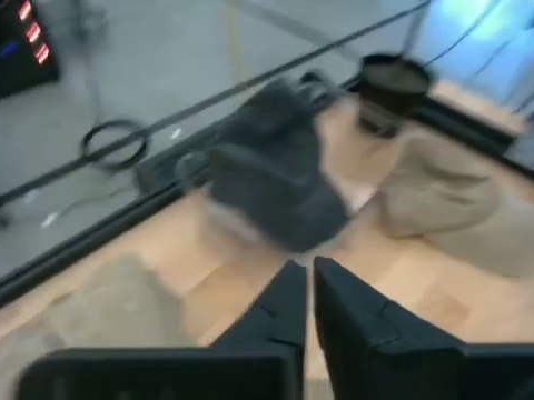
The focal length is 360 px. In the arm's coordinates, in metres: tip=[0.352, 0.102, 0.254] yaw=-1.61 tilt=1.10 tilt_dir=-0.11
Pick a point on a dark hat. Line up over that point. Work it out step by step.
Dark hat: pixel (276, 177)
Spot straight below the gripper: below the picture
Error right in the picture ≈ 0.013 m
Error up in the picture ≈ 0.200 m
Picture right, in the arm's axes = (cos(yaw), sin(yaw)) = (cos(-1.61), sin(-1.61)) = (-0.039, -0.999)
Picture up, in the arm's axes = (-sin(yaw), cos(yaw)) = (0.999, -0.039)
Move = error right * picture right + error up * picture up = 0.013 * (-0.039, -0.999) + 0.200 * (0.999, -0.039) = (0.199, -0.021) m
Goal = tip + move = (0.352, 0.102) + (0.199, -0.021) = (0.551, 0.081) m
Length of the move = sqrt(0.199^2 + (-0.021)^2) = 0.200 m
Already lined up (within 0.02 m)? 0.200 >= 0.02, so no
